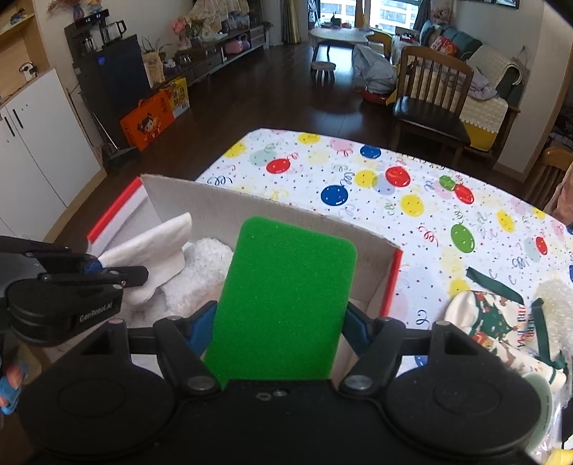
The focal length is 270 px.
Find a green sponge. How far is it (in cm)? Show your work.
Location: (286, 296)
Endpoints: (220, 295), (341, 327)
Size in pixels = sqrt((341 - 220)**2 + (327 - 295)**2) = 125 px
Physical size ~ 6.4 cm
Distance from the camera = focal length * physical size / size in pixels = 270 * 6.4 / 125 = 13.8 cm
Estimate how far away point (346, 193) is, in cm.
37.4
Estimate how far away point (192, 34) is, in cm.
210.9
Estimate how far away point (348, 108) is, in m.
1.99
